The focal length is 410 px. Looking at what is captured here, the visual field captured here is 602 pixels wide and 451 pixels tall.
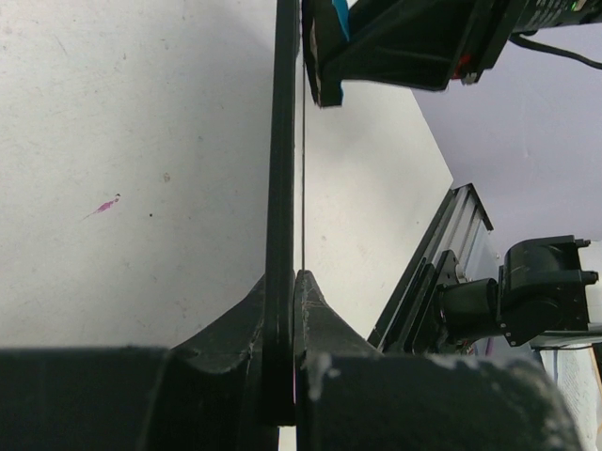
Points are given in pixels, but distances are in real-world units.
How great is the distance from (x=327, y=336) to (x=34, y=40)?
0.22 metres

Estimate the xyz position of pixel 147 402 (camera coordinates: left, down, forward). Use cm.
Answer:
(1.2, 1.4, 3.1)

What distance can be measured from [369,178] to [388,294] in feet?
0.41

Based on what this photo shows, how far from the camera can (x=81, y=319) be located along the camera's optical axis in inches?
7.29

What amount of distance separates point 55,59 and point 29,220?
9.0 cm

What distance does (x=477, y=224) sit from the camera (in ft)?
2.19

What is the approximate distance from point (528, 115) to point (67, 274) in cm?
63.0

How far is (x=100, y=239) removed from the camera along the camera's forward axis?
0.20 meters

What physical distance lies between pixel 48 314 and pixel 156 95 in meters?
0.14

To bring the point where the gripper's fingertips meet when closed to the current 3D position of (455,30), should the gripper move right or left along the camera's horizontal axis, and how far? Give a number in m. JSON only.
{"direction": "right", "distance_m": 0.093}

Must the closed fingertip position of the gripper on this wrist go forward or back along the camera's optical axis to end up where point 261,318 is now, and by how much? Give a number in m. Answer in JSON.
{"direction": "back", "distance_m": 0.056}

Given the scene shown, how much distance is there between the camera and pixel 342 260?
0.35m

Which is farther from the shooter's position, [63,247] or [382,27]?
[382,27]

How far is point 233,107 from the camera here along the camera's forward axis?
1.002 feet

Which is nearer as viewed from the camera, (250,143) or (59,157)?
(59,157)

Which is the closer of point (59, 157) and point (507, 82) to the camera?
point (59, 157)

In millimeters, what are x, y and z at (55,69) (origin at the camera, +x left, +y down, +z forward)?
(127, -81, 211)

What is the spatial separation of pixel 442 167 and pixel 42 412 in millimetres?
645

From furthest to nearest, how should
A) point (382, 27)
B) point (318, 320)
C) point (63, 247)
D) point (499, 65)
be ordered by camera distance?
point (499, 65) → point (382, 27) → point (63, 247) → point (318, 320)

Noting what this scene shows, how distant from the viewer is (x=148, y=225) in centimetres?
22.5

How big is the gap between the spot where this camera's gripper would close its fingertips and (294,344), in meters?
0.07

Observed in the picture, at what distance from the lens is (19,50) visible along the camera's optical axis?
0.655ft

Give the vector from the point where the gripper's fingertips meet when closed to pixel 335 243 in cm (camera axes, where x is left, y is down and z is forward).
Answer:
(-3.3, -0.3, 20.2)

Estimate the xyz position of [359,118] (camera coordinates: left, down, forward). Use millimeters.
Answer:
(-66, -120, 457)

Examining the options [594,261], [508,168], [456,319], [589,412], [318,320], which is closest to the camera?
[318,320]

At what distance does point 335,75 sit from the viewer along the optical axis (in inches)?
10.28

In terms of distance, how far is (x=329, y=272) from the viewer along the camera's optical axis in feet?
1.09
